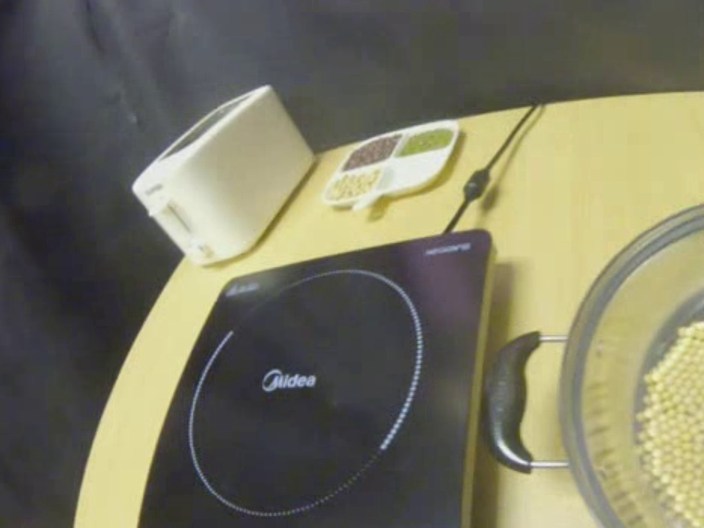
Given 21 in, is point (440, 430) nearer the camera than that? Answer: Yes
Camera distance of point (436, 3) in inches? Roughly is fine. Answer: 19
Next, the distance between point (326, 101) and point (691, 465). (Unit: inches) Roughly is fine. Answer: 25
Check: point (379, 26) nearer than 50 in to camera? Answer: Yes
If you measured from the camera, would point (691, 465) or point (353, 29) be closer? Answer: point (691, 465)
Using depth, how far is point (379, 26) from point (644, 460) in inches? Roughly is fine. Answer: 23
